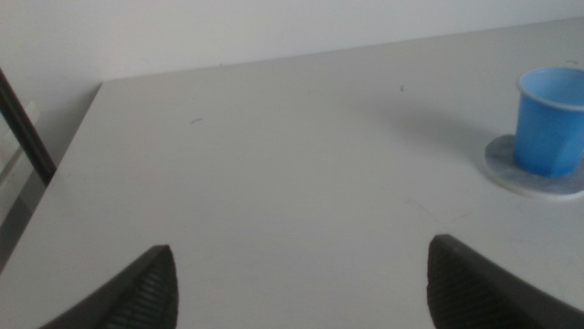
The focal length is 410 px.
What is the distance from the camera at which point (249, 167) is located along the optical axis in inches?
16.88

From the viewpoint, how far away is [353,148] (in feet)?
1.44

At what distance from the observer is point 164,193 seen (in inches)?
15.99

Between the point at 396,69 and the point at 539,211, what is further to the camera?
the point at 396,69

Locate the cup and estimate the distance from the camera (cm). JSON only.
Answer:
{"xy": [550, 121], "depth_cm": 33.1}

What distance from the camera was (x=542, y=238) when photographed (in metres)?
0.32

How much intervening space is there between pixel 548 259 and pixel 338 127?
245 millimetres

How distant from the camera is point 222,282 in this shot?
0.31 metres

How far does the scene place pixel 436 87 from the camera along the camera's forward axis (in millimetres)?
535

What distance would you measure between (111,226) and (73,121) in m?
0.36

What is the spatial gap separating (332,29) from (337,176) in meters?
0.30

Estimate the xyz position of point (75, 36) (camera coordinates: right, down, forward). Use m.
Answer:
(-0.302, -0.180, 0.581)

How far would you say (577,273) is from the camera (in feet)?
0.96

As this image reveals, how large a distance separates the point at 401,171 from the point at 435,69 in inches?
9.41

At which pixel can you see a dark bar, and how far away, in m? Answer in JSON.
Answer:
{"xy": [22, 128], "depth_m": 0.436}

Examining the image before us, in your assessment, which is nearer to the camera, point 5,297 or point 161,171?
point 5,297

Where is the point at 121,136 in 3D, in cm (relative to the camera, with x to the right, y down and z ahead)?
(-20.5, -3.4, 50.2)

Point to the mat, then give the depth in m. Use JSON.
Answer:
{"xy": [522, 179], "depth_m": 0.364}

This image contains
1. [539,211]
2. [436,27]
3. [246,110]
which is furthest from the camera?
[436,27]

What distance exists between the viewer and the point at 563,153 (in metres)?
0.35
